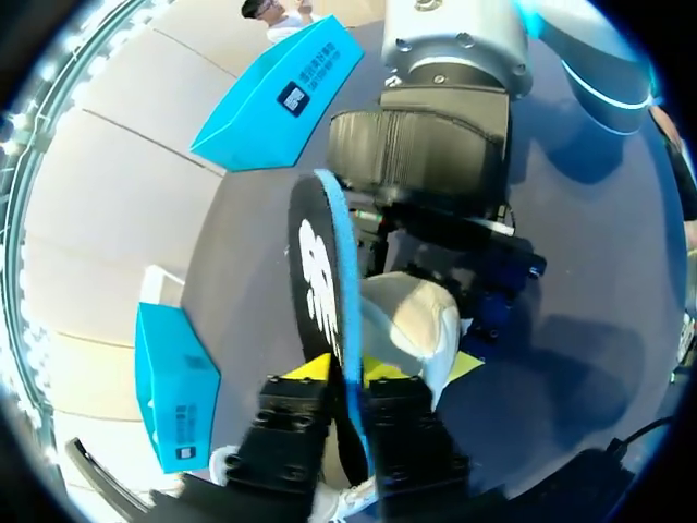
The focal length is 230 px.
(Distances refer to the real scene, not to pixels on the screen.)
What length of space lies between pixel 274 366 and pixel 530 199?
1.207ft

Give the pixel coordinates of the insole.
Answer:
(317, 274)

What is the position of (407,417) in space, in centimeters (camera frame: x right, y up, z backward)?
(2.0, -5.0, -6.3)

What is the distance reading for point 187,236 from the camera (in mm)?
1314

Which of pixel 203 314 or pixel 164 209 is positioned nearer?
pixel 203 314

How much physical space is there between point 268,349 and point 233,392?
141mm

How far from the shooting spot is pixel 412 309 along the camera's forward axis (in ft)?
0.360

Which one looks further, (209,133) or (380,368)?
(209,133)

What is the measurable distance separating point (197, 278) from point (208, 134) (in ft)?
1.222

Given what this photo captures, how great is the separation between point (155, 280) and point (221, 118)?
1207 millimetres

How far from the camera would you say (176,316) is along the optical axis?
1.541 feet

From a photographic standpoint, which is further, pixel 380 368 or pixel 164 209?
pixel 164 209

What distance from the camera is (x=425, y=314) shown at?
0.109 metres

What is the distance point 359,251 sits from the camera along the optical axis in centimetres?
17.2

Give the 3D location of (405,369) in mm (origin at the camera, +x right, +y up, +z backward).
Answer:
(30, -52, -106)

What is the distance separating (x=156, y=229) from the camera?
1.100 m

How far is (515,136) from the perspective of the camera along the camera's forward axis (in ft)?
0.588

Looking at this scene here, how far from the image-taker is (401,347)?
0.346ft
